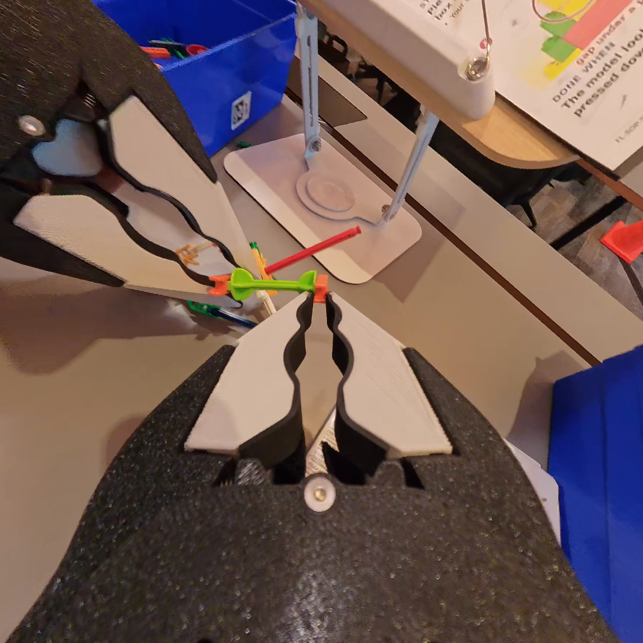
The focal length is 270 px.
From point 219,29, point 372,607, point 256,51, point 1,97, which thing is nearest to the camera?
point 372,607

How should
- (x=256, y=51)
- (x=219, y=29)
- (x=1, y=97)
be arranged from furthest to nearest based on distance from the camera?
1. (x=219, y=29)
2. (x=256, y=51)
3. (x=1, y=97)

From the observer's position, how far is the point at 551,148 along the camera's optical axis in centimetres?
15.4

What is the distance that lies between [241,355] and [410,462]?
2.32 inches

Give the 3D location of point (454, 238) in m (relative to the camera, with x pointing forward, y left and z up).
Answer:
(0.374, -0.184, 0.114)

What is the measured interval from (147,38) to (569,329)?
2.261ft

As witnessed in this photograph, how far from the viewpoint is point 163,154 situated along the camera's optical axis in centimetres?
11.6

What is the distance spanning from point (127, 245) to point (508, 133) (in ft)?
0.710

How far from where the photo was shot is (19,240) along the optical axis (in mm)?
104

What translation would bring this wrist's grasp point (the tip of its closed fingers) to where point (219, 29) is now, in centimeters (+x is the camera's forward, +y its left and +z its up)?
(22.1, 14.2, 39.0)

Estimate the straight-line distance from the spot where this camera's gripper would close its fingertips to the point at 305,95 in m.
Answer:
0.262

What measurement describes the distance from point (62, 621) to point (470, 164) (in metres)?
1.476

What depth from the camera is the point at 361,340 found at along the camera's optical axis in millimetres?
98

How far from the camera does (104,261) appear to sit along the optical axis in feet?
0.396

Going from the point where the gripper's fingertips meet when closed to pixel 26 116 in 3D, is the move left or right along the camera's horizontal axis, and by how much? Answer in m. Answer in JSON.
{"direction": "left", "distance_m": 0.099}

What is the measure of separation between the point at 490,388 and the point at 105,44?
1.130ft

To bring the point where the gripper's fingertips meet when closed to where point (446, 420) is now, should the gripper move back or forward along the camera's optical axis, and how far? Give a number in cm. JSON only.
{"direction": "back", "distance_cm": 8.2}

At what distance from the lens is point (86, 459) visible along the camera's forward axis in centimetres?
16.3

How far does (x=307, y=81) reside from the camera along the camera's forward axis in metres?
0.276

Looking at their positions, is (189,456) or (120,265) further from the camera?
(120,265)

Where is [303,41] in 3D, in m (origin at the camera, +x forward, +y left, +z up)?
(0.242, 0.016, 0.251)

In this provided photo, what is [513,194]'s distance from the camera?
1100 mm

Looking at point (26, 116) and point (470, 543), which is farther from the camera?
point (26, 116)

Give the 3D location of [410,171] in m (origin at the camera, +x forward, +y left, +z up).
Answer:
(0.254, -0.084, 0.141)

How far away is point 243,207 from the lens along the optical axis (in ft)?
0.962

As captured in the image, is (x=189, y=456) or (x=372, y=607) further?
(x=189, y=456)
